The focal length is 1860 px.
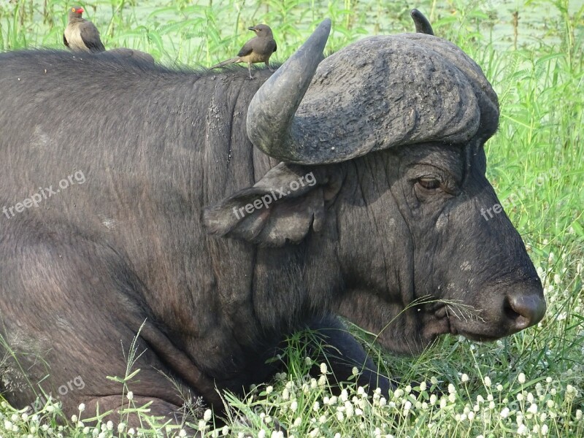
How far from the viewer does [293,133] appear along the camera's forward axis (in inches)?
292

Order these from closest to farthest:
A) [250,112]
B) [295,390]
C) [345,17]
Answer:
[250,112], [295,390], [345,17]

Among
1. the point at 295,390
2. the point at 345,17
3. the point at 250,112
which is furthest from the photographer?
the point at 345,17

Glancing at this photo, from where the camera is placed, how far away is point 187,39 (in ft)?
51.1

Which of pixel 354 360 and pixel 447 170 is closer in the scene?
pixel 447 170

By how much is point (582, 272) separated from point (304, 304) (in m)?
4.33

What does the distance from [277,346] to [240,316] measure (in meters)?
0.97

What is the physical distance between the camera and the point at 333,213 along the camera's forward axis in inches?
325

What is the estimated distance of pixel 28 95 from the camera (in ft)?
27.9

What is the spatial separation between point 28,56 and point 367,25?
47.1 feet

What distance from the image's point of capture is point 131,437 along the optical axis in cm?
764

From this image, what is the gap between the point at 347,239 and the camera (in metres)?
8.31

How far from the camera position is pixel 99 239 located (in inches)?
318

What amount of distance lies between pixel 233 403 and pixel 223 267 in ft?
2.04

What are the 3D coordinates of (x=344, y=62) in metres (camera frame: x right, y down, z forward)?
(0.23, -0.67, 7.99)

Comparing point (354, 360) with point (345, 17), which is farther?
point (345, 17)

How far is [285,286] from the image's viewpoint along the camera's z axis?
27.5 ft

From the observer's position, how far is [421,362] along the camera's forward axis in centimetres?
979

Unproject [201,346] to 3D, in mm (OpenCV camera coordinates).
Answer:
(-416, 584, 8508)

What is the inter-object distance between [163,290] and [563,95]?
864 centimetres

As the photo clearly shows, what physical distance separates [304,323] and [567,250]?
163 inches

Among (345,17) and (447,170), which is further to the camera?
(345,17)

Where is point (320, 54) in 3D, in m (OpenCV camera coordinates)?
(0.11, -0.63, 7.08)
